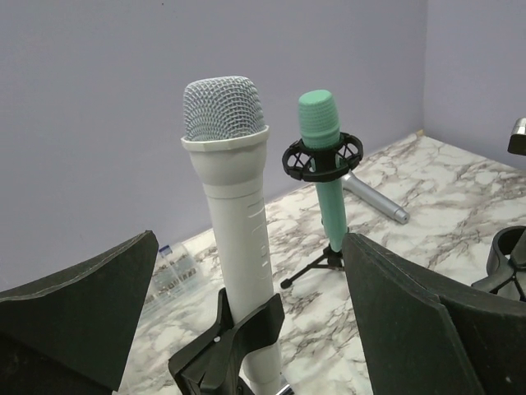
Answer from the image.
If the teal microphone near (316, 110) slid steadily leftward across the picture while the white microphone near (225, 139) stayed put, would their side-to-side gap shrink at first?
yes
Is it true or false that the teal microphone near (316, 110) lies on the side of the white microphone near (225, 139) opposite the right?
false
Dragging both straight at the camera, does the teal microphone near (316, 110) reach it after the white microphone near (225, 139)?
yes
